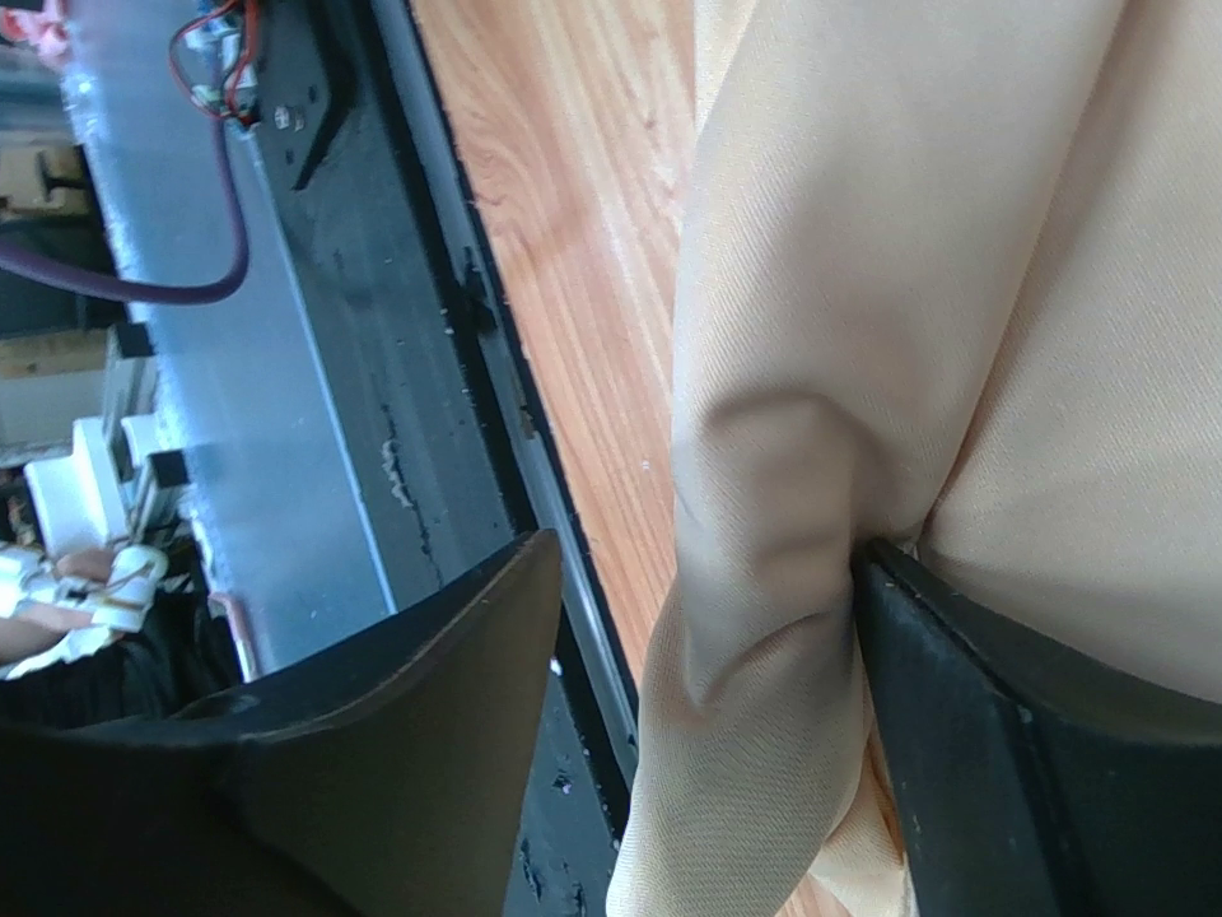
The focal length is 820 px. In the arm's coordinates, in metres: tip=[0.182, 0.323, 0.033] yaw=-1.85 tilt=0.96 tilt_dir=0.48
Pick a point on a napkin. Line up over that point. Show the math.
Napkin: at (1158, 288)
Where the gripper would land: (803, 518)
Error right in the picture: about 0.062 m
Error up in the picture: about 0.047 m
Picture right, in the arm's axes = (cos(yaw), sin(yaw)) = (cos(-1.85), sin(-1.85)) = (-0.276, -0.961)
Picture up, in the arm's axes = (-sin(yaw), cos(yaw)) = (0.961, -0.276)
Move = error right * picture right + error up * picture up = 0.062 * (-0.276, -0.961) + 0.047 * (0.961, -0.276) = (0.028, -0.073) m
Target = tip + move = (0.182, 0.323) + (0.028, -0.073) = (0.210, 0.250) m
Distance to move = sqrt(0.028^2 + (-0.073)^2) = 0.078 m
Lined up before the move (within 0.02 m)? 0.078 >= 0.02, so no
